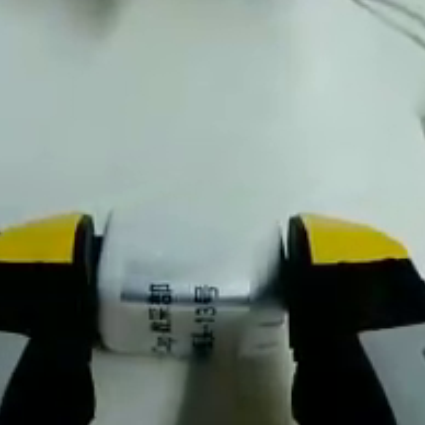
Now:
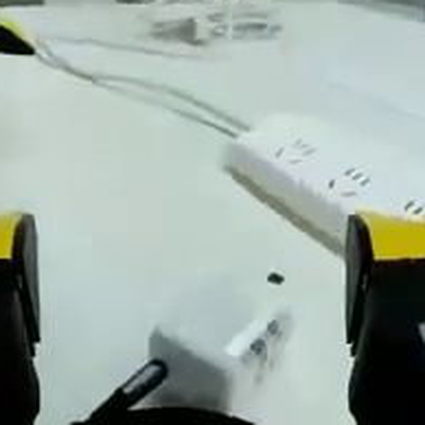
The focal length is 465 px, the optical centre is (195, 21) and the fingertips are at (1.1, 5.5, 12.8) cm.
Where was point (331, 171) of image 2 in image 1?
out of view
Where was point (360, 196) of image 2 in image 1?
out of view
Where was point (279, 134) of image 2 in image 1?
out of view
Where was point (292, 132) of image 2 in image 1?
out of view
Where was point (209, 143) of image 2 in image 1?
out of view
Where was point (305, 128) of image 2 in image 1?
out of view
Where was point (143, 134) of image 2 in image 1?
[366, 54]
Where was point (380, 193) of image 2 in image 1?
out of view
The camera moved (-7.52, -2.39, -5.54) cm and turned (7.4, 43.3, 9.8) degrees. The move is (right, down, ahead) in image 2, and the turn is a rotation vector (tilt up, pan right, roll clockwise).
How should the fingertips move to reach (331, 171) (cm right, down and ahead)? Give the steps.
Match in image 1: out of view, so can't triangulate
Depth ≈ 25.7 cm
Right of the camera ≈ 8.1 cm
Down from the camera ≈ 8.9 cm
From the fingertips = (right, down, depth) - fingertips = (8.1, 8.9, 25.7) - (1.1, 5.5, 12.8) = (7.0, 3.4, 12.9) cm
Between the fingers? no
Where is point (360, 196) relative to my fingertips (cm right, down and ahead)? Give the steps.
Match in image 1: out of view, so can't triangulate
Depth ≈ 23.1 cm
Right of the camera ≈ 9.0 cm
Down from the camera ≈ 9.6 cm
From the fingertips = (right, down, depth) - fingertips = (9.0, 9.6, 23.1) - (1.1, 5.5, 12.8) = (7.9, 4.1, 10.3) cm
Between the fingers? no
